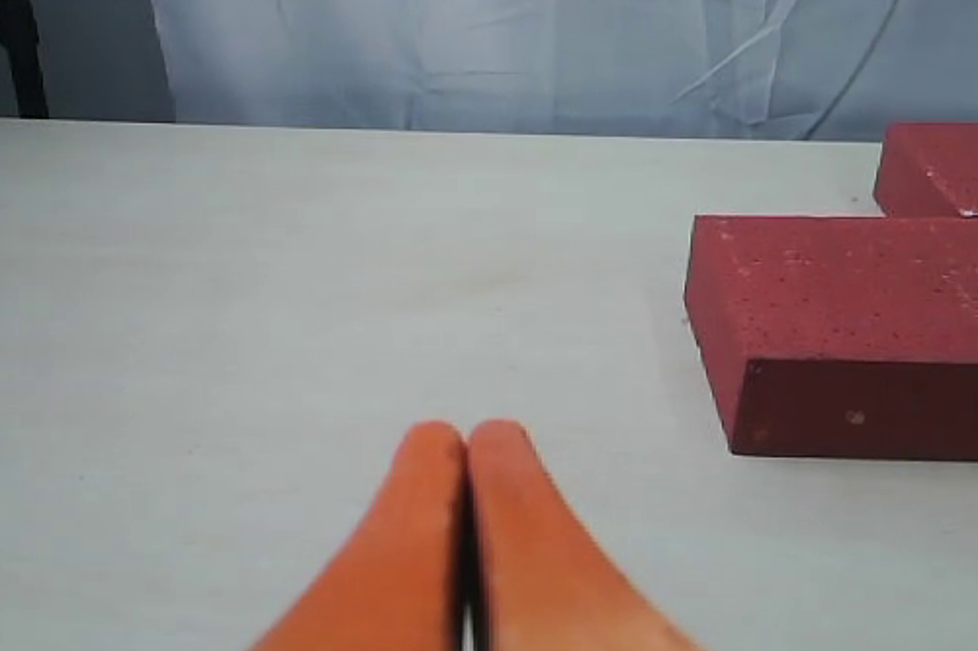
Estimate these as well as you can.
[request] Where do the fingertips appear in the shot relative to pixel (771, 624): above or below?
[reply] above
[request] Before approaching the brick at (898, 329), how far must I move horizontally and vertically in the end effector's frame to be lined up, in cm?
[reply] right 17.7 cm; down 9.8 cm
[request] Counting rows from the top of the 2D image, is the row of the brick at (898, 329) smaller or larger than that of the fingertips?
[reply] smaller
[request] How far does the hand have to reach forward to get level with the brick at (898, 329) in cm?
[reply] 25.3 cm
